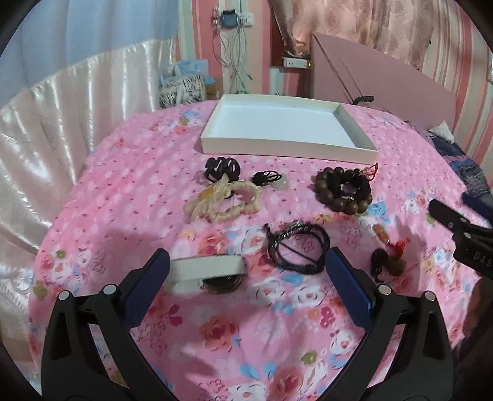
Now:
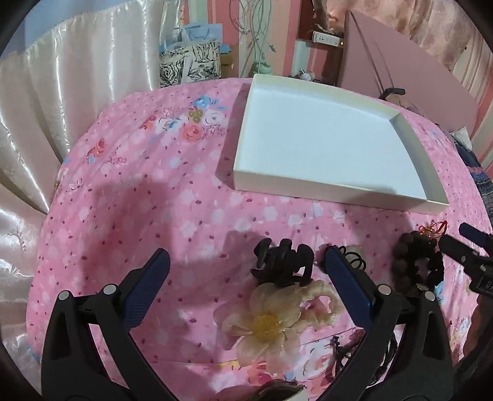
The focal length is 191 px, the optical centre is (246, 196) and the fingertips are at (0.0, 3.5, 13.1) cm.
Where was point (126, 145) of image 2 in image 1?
[139, 139]
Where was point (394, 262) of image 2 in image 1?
[316, 183]
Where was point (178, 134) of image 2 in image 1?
[173, 130]
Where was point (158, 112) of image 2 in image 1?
[159, 121]
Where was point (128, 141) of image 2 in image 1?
[140, 137]
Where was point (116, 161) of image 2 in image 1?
[132, 147]
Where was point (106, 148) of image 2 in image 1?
[125, 142]
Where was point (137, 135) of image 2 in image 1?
[147, 133]
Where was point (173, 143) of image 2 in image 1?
[170, 135]
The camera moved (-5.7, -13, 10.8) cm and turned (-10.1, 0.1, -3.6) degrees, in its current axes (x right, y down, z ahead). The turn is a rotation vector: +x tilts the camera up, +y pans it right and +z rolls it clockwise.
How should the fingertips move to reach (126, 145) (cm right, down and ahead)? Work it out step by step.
Match in image 1: (139, 139)
Lens distortion: too large to triangulate
Depth by eye: about 22.3 cm
Right of the camera: about -16.9 cm
Down from the camera: about -7.2 cm
Offset = (right, down, depth) - fingertips = (-16.9, -7.2, 22.3) - (0.0, 3.5, 13.1) = (-16.9, -10.7, 9.2) cm
Is that point where the fingertips would close? no
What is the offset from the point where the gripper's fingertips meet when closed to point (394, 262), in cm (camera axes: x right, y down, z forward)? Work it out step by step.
Match in image 1: (316, 183)
Lens distortion: too large to triangulate
Depth by eye: about 15.2 cm
Right of the camera: about 16.2 cm
Down from the camera: about 7.1 cm
Offset = (right, down, depth) - fingertips = (16.2, 7.1, 15.2) - (0.0, 3.5, 13.1) = (16.2, 3.6, 2.1) cm
Is that point where the fingertips would close? no
